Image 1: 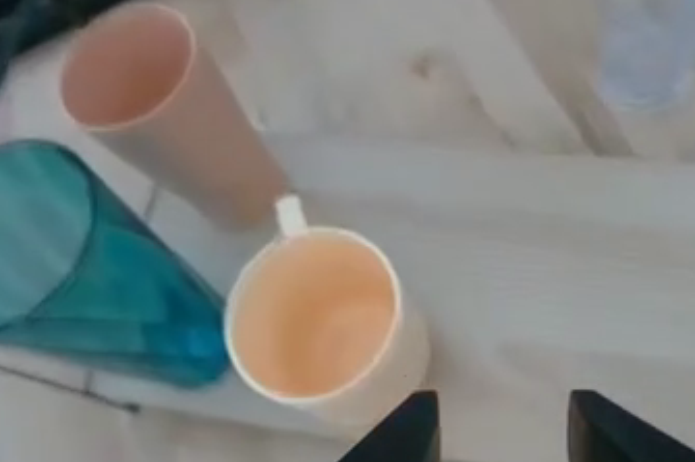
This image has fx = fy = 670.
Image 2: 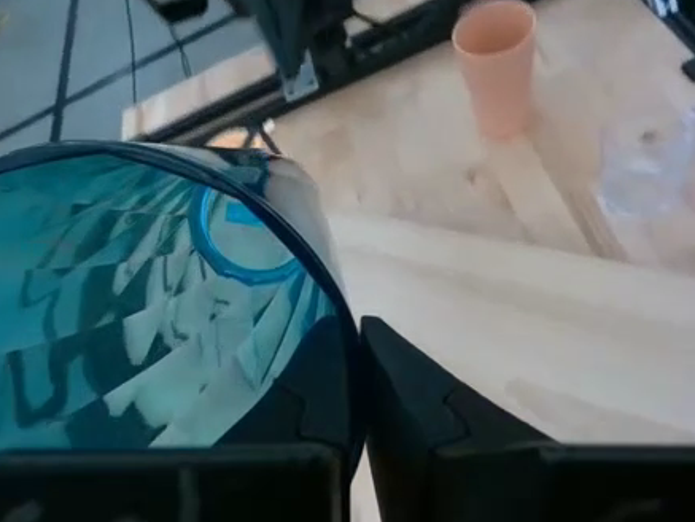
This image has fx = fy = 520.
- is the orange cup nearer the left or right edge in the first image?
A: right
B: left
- B
